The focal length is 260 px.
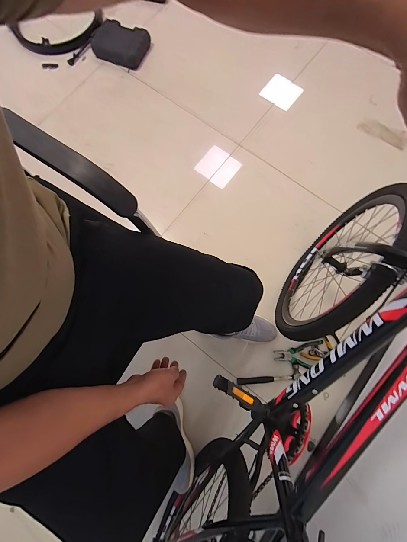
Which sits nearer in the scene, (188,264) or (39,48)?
(188,264)

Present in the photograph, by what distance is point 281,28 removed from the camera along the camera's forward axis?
0.232 m

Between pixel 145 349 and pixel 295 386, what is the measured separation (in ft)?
1.872

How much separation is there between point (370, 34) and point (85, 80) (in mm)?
1449

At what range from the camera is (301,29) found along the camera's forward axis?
229 mm

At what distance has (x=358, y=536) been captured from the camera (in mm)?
657

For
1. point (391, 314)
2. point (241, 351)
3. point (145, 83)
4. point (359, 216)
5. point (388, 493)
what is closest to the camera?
point (391, 314)

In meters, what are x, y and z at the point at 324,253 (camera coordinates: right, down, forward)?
(0.367, -0.052, 0.783)

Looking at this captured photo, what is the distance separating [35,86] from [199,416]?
63.63 inches

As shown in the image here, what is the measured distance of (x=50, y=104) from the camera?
123.2cm

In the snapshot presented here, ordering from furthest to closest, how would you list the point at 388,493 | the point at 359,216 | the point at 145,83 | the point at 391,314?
1. the point at 145,83
2. the point at 359,216
3. the point at 388,493
4. the point at 391,314

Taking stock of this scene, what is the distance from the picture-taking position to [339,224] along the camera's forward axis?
953 mm

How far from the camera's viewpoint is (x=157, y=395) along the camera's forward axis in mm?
490

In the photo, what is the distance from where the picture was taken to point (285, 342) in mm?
964

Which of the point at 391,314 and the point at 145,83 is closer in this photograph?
the point at 391,314

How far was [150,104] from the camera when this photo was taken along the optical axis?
123.7cm

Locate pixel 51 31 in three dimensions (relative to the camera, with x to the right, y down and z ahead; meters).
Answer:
(-0.710, -1.119, 1.210)

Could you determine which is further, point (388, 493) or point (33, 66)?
point (33, 66)

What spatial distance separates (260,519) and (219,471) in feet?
0.928

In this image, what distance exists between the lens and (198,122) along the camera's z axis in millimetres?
1191

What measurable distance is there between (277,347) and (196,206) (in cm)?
68.1

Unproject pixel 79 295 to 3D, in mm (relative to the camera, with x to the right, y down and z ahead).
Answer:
(-245, 49, 511)

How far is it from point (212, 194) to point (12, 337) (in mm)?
985
